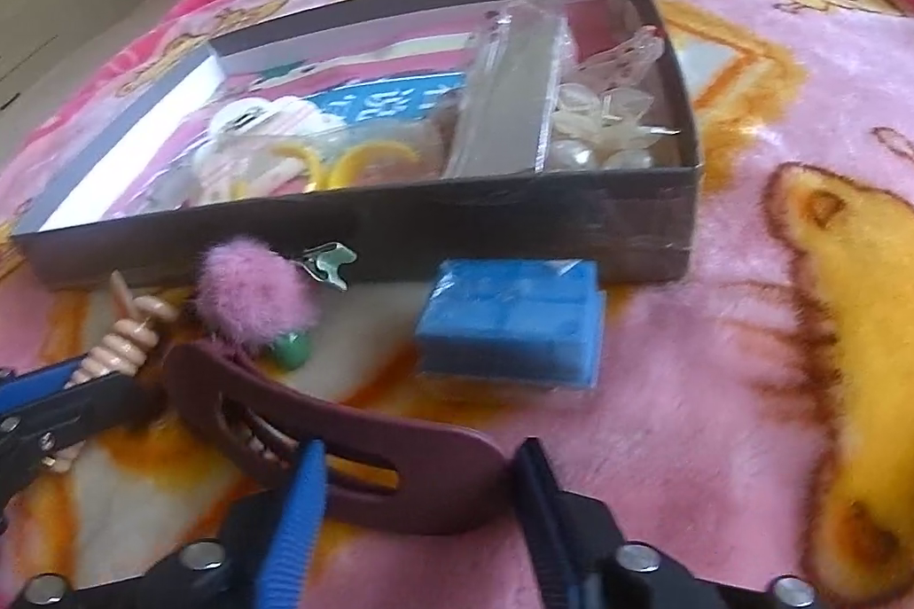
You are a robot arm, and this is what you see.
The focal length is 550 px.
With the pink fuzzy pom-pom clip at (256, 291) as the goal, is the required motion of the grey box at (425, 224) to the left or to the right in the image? left
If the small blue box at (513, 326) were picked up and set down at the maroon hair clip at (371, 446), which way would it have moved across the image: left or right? left
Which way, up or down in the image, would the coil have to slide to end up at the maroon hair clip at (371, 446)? down
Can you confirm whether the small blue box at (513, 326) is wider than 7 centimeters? no
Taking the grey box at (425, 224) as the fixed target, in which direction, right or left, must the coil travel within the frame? right
